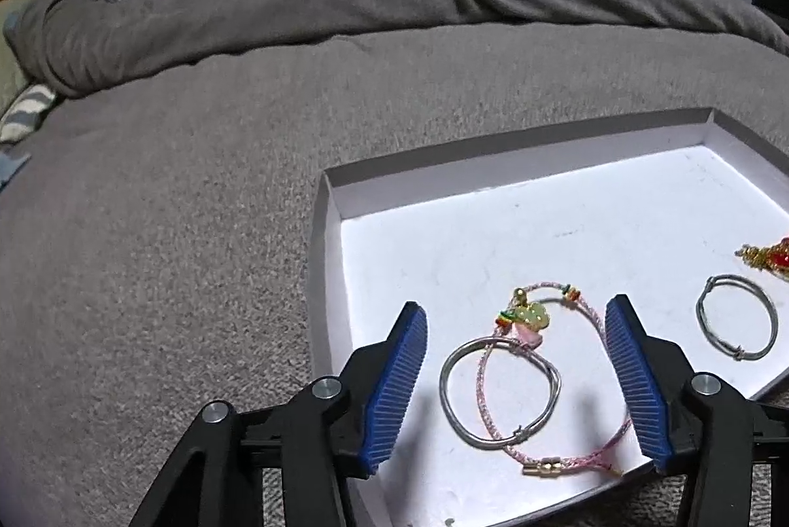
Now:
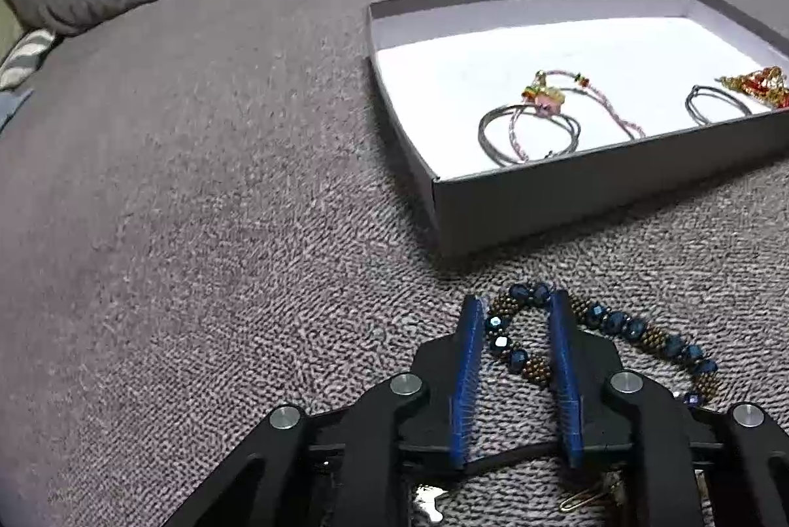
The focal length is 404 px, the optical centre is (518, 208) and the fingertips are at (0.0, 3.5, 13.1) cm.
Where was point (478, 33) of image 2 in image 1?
[460, 196]
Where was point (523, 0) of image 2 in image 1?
[512, 152]
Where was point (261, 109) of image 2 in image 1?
[217, 290]
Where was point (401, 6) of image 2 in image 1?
[368, 170]
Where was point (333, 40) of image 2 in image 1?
[298, 191]
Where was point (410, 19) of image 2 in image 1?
[378, 185]
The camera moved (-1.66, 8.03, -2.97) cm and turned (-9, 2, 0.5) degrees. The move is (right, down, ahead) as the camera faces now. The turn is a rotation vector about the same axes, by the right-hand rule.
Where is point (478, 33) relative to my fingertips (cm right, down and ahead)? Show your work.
Match in image 1: (460, 196)
Lens distortion: too large to triangulate
Depth ≈ 26.7 cm
Right of the camera ≈ -2.8 cm
Down from the camera ≈ -12.4 cm
Offset = (right, down, depth) - fingertips = (-2.8, -12.4, 26.7) - (0.0, 3.5, 13.1) = (-2.8, -15.9, 13.6) cm
Would closing now pinch that exact spot? no
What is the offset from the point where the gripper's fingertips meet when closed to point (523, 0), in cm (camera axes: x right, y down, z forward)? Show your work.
Match in image 1: (512, 152)
Lens distortion: too large to triangulate
Depth ≈ 26.7 cm
Right of the camera ≈ 0.4 cm
Down from the camera ≈ -15.1 cm
Offset = (right, down, depth) - fingertips = (0.4, -15.1, 26.7) - (0.0, 3.5, 13.1) = (0.4, -18.6, 13.6) cm
Would closing now pinch that exact spot? no
